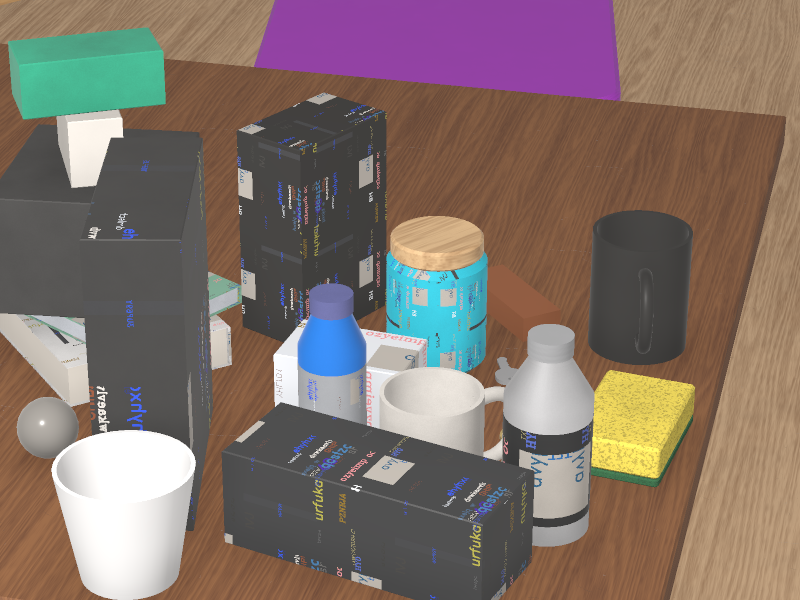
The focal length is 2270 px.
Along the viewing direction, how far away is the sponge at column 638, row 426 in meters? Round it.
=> 1.6
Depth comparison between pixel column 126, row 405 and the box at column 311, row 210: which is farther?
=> box at column 311, row 210
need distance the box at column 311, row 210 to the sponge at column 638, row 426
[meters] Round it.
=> 0.3
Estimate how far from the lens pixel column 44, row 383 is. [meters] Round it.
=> 1.7
